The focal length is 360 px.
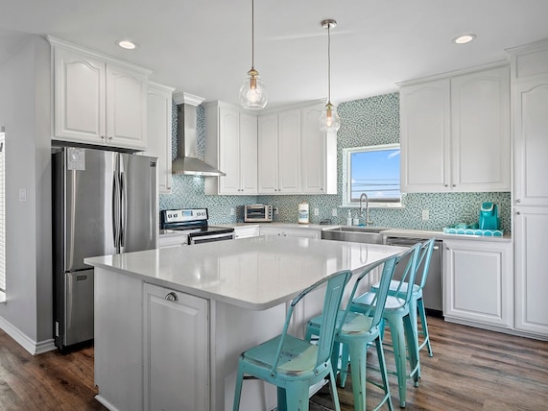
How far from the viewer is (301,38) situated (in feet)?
9.73

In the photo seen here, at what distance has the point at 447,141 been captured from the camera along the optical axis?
371cm

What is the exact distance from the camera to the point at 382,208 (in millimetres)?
4558

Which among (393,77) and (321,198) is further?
(321,198)

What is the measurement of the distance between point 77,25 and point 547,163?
391 cm

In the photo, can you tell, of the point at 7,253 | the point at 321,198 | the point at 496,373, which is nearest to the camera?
the point at 496,373

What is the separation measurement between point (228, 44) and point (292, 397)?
9.09 feet

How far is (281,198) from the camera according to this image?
5.63m

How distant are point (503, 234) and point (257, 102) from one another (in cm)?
277

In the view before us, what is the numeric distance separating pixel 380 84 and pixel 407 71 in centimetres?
48

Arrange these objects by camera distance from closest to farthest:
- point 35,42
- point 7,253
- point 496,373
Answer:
point 496,373
point 35,42
point 7,253

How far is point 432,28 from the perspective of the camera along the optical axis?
275cm

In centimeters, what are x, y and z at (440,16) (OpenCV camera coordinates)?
(121, -137, 258)

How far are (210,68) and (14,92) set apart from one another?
1781 mm

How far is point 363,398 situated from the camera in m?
1.68

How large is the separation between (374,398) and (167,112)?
141 inches

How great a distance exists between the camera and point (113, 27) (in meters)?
2.77

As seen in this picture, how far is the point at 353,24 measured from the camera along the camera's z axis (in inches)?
107

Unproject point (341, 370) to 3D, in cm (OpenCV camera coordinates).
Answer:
(43, 105, 228)

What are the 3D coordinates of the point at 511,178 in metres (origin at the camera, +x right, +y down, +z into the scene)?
(2.15, -0.25, 3.22)

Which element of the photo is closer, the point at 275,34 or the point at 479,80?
the point at 275,34

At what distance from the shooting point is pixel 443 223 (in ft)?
13.3

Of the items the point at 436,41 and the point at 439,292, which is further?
the point at 439,292
